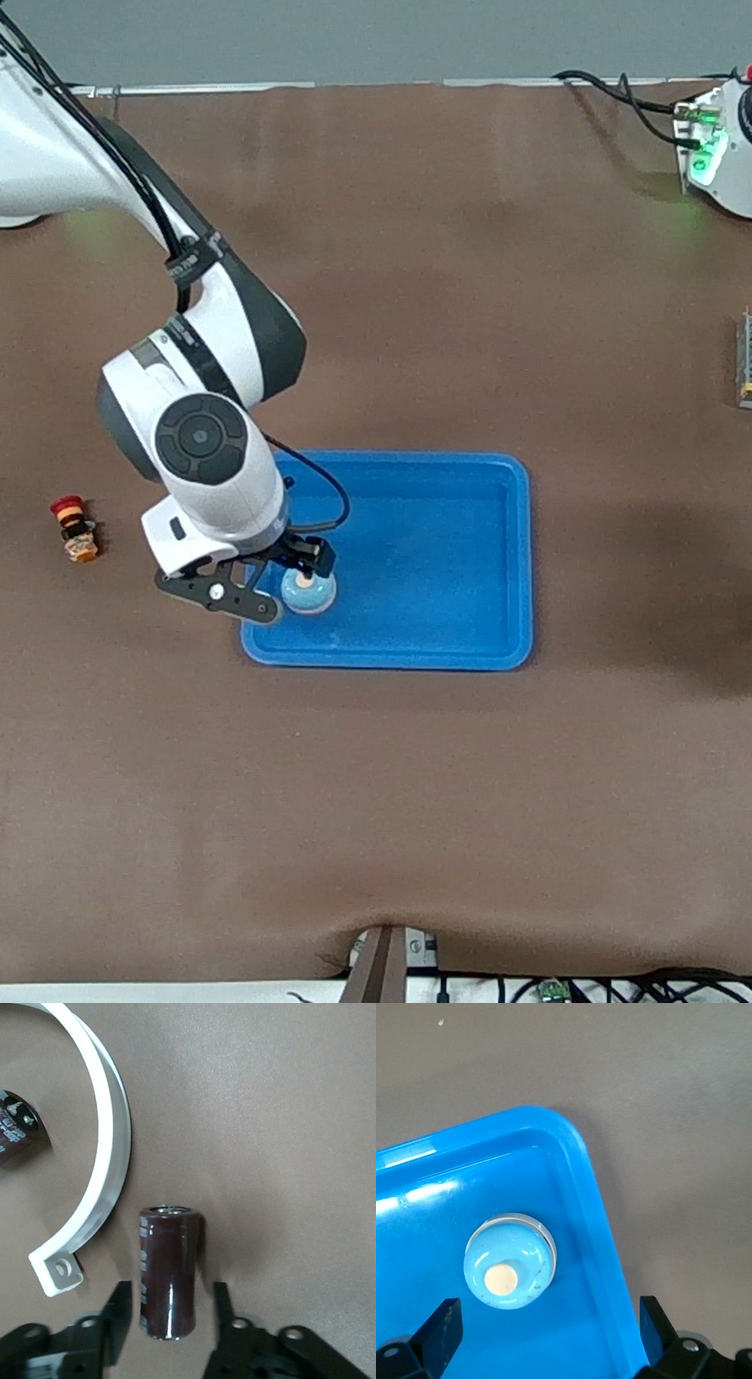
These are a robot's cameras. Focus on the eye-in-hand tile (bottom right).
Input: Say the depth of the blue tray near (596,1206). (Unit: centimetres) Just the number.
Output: 19.2
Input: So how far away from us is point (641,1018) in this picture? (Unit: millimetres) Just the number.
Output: 204
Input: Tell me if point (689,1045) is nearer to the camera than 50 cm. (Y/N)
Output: Y
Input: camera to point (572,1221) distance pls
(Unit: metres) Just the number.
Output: 0.221
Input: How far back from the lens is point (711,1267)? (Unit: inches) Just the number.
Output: 9.0
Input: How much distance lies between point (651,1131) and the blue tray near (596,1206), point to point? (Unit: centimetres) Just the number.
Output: 7.0
